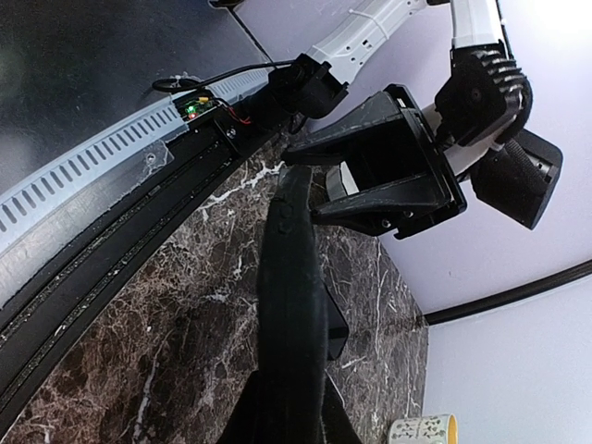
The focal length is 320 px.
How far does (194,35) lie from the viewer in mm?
442

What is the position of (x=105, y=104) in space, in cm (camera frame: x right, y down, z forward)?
(-19.3, -12.6, 28.3)

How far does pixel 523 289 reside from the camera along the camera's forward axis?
0.726 metres

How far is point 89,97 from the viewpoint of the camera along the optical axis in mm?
268

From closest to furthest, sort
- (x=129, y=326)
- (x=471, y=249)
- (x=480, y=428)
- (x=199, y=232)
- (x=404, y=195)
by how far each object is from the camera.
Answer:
(x=404, y=195), (x=129, y=326), (x=199, y=232), (x=480, y=428), (x=471, y=249)

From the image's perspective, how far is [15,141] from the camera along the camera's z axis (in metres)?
0.196

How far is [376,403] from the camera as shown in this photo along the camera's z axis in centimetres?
48.9

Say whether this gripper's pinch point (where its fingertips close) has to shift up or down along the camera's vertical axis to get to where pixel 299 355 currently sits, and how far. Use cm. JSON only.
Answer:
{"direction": "up", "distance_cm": 3.1}

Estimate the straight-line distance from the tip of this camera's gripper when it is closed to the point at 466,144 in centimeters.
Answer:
15.0

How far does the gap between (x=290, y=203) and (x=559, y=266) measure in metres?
0.970

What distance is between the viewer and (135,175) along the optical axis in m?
0.290

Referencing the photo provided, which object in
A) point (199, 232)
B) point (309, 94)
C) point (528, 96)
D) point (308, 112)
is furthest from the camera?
point (308, 112)

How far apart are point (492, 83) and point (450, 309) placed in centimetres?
90.5

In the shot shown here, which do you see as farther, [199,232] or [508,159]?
[199,232]

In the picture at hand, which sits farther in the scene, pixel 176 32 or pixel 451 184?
pixel 176 32

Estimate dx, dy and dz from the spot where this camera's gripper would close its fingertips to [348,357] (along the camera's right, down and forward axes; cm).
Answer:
(9.7, 16.3, 37.7)

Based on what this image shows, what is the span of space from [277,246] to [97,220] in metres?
0.246

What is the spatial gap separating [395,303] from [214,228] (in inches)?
20.13

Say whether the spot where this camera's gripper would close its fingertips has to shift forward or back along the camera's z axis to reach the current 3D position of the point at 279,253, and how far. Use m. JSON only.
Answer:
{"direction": "back", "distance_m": 0.034}

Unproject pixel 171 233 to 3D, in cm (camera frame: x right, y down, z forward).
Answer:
(-11.7, 1.1, 30.7)

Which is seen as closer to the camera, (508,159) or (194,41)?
(508,159)

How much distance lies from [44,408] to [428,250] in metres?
0.828

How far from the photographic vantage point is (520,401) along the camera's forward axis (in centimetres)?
51.5

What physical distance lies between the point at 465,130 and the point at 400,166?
2.24 inches

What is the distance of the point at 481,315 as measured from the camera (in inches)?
31.17

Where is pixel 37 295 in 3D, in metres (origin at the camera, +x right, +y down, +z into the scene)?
(-0.189, 0.055, 0.184)

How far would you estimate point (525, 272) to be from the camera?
2.337 feet
